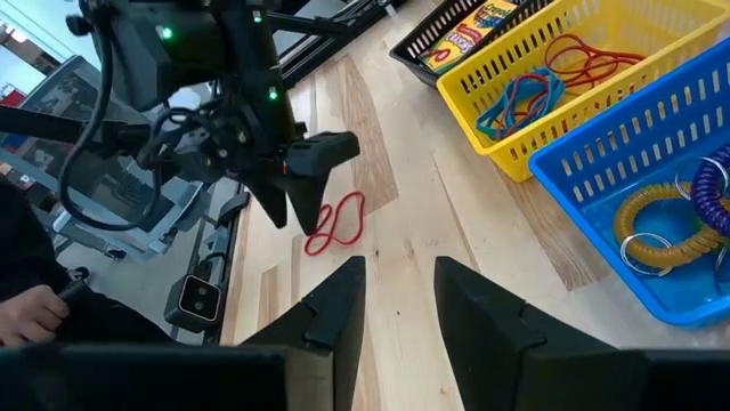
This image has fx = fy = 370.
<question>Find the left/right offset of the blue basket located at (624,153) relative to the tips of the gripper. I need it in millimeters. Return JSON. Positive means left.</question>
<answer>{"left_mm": -144}</answer>
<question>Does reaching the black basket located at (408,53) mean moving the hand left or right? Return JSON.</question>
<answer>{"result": "right"}</answer>
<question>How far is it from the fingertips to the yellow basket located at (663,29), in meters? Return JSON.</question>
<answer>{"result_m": 0.273}</answer>
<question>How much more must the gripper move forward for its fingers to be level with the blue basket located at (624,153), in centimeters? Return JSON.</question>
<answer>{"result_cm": 12.3}</answer>
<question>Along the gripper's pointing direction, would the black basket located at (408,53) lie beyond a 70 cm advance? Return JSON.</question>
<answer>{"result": false}</answer>
